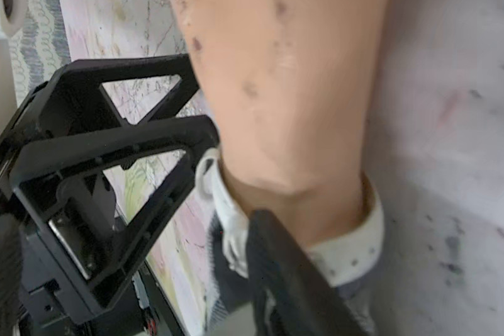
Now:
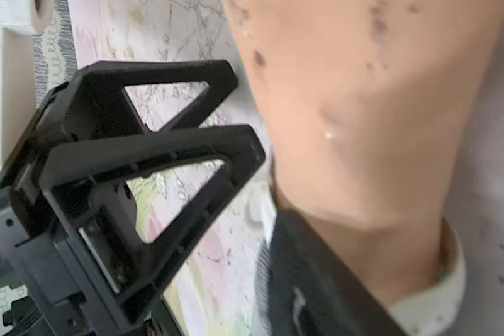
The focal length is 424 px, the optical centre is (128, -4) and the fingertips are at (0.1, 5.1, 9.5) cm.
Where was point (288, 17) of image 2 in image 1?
[216, 5]
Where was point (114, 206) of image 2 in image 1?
[83, 198]
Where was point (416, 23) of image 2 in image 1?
[309, 4]
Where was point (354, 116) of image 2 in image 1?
[269, 90]
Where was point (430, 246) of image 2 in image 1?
[351, 204]
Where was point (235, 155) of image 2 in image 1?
[194, 144]
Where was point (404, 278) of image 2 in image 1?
[328, 233]
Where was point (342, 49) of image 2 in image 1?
[256, 31]
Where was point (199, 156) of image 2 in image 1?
[160, 148]
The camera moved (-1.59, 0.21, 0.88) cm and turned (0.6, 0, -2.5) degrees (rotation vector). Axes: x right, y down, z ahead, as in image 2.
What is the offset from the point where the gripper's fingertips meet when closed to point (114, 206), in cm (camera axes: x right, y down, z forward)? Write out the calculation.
Match in image 1: (83, 198)
Lens distortion: small
Corrected for the turn = (83, 198) rotated by (-0.6, 0, 2.5) degrees = (74, 201)
Disparity in x = 74 - 114 = -40 px
Pixels from centre = 74 - 128 = -54 px
Depth = (focal length * move right - pixels from centre * move ahead) / disparity = (424 * (-1.59) - (-54) * 0.88) / (-40) = (-674.16 - (-47.52)) / (-40) = -626.64 / (-40) = 15.7 cm
Right of the camera ~ -0.5 cm
Down from the camera ~ 7.3 cm
Offset = (right, down, depth) - fingertips = (-0.5, 7.3, 15.7) - (0.1, 5.1, 9.5) = (-0.6, 2.2, 6.2) cm
Would closing now pinch that exact spot? no
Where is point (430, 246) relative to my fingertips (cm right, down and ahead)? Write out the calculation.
Match in image 1: (351, 204)
Lens distortion: small
Corrected for the turn = (351, 204) rotated by (-0.6, 0, 2.5) degrees = (343, 219)
Disparity in x = 343 - 430 = -87 px
Pixels from centre = 343 - 128 = 215 px
Depth = (focal length * move right - pixels from centre * move ahead) / disparity = (424 * (-1.59) - 215 * 0.88) / (-87) = (-674.16 - 189.2) / (-87) = -863.36 / (-87) = 9.9 cm
Right of the camera ~ 7.1 cm
Down from the camera ~ 5.5 cm
Offset = (right, down, depth) - fingertips = (7.1, 5.5, 9.9) - (0.1, 5.1, 9.5) = (7.0, 0.4, 0.4) cm
Would closing now pinch that exact spot? no
